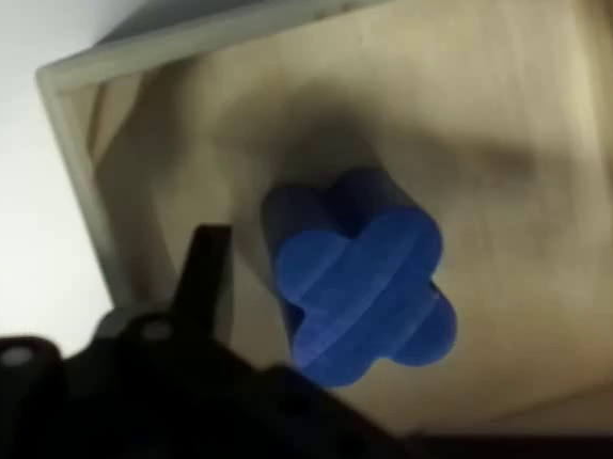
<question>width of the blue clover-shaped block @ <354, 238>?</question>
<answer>Around 3.5 centimetres, I'd say.</answer>
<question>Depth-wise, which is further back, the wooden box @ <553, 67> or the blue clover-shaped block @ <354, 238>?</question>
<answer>It would be the wooden box.</answer>
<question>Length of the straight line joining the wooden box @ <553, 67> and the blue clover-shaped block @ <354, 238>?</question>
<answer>~7.6 centimetres</answer>
